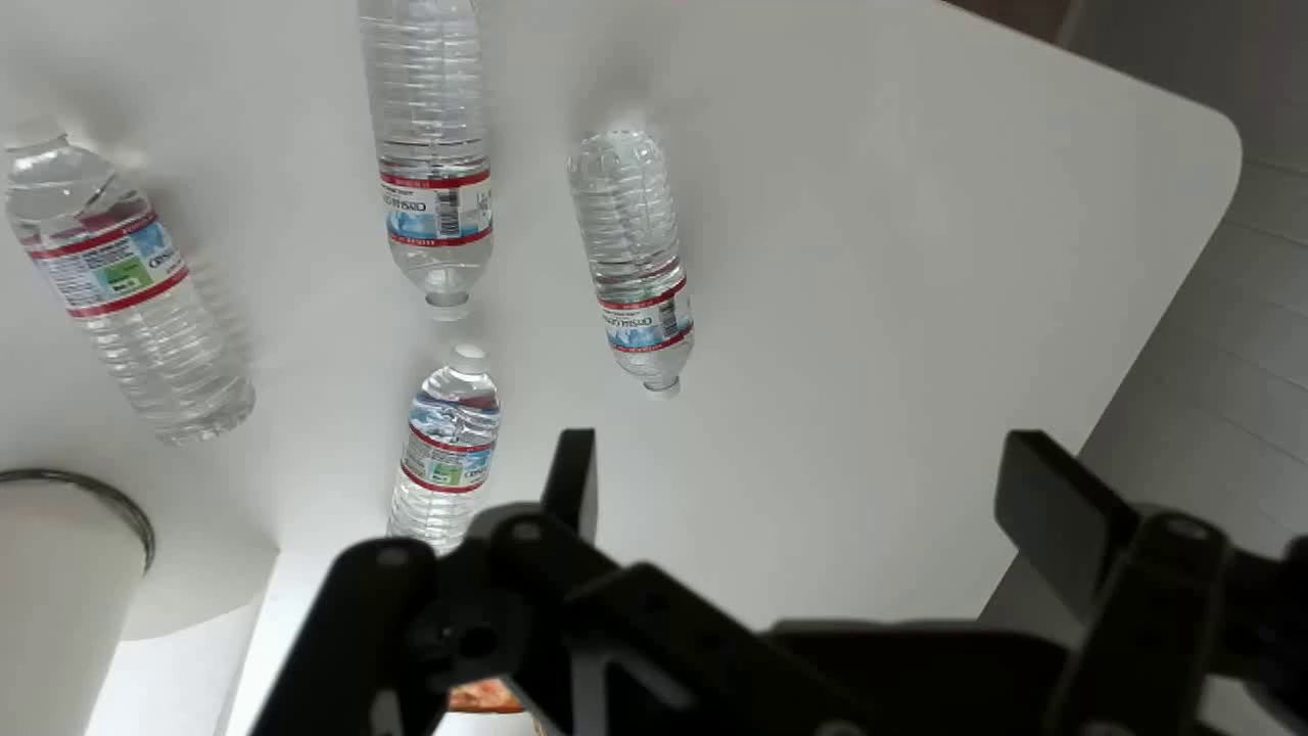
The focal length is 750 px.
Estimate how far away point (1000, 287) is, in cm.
65.9
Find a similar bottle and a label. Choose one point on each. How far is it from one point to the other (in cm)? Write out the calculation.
Similar bottle: pixel (420, 34), depth ≈ 40.3 cm
Label: pixel (437, 211), depth ≈ 44.2 cm
Gap across the image ≈ 8.6 cm
Depth gap = 44.2 - 40.3 = 3.9 cm
Straight-line distance = √(gap across the image² + depth gap²) = √(8.6² + 3.9²) = 9.4 cm
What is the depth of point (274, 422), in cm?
53.9
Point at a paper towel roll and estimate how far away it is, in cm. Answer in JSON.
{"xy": [75, 555], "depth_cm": 49.1}
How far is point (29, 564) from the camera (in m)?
0.474
